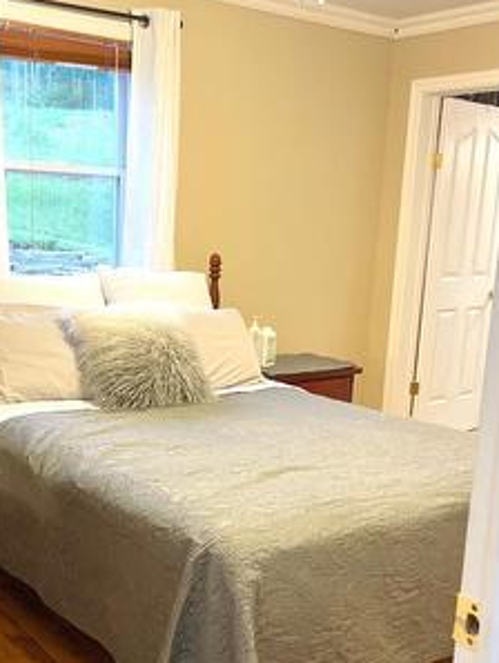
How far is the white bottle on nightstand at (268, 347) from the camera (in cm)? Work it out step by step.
Edge pixels: (268, 325), (268, 368)
Actual span ≈ 21.6 cm
Span in pixels = 368 - 325 = 43 px
Focal length ≈ 830 px
Distance from the camera = focal length * actual span / span in pixels = 830 * 21.6 / 43 = 416.9 cm
